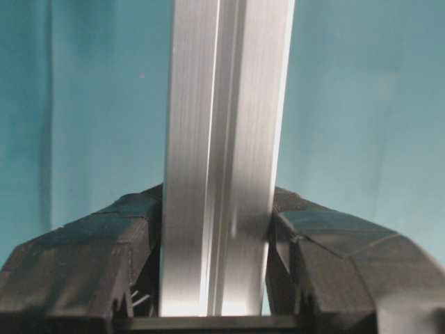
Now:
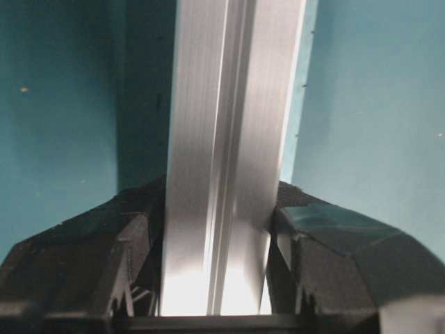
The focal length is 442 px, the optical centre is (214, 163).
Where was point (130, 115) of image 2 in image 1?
hidden
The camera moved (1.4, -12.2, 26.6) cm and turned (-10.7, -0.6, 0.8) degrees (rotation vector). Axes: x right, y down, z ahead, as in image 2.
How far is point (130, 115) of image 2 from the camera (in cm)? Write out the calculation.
Same point in image 1: hidden, so can't triangulate
Depth ≈ 17.3 cm
